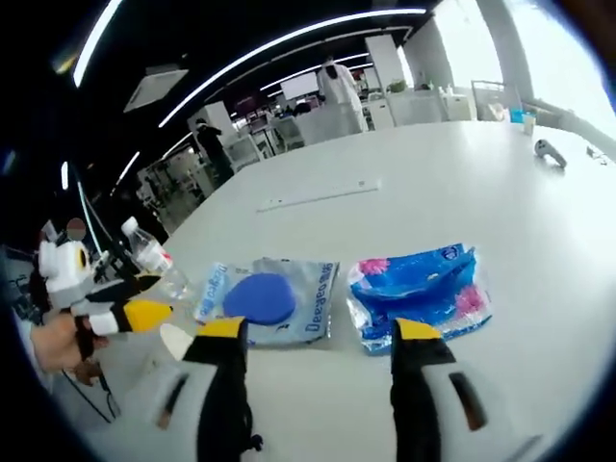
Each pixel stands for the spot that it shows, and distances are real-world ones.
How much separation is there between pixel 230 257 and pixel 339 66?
8.521 ft

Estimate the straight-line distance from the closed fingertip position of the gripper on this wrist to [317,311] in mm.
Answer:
76

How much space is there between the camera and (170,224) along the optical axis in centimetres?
363.8

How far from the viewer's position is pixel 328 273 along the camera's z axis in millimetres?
231

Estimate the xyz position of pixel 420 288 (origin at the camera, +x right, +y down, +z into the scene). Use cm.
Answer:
(9.5, 5.1, 16.4)

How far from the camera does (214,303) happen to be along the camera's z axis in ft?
0.856

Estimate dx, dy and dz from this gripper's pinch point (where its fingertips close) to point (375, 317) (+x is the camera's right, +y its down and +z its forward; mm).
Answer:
(45, 25, 49)

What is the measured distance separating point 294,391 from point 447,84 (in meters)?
4.345

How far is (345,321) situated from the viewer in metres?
0.193

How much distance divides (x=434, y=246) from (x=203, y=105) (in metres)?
6.145

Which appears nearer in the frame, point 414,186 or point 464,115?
point 414,186

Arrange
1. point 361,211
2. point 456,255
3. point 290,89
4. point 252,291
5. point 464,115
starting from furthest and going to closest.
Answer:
1. point 290,89
2. point 464,115
3. point 361,211
4. point 252,291
5. point 456,255

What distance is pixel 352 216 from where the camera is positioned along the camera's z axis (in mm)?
340

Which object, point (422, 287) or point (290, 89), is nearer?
point (422, 287)

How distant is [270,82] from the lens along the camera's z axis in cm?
402.2

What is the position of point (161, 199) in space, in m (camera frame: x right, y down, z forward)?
(-3.979, -0.862, 3.996)

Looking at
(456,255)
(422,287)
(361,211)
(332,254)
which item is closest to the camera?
(422,287)

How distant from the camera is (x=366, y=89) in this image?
12.959 feet

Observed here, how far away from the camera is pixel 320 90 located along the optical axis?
2.147m

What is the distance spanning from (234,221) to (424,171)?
18.82 inches

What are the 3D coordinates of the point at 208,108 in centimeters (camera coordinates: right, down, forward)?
(-293.3, -339.1, 411.6)

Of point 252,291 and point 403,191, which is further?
point 403,191

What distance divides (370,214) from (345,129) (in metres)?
1.310

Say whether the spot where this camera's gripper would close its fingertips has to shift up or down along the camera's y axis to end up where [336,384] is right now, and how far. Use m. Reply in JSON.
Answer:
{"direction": "down", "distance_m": 0.079}

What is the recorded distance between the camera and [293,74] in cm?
390.0

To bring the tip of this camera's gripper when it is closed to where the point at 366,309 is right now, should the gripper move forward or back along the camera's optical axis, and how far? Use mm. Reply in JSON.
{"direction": "forward", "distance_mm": 47}

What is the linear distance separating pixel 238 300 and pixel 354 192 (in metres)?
0.299
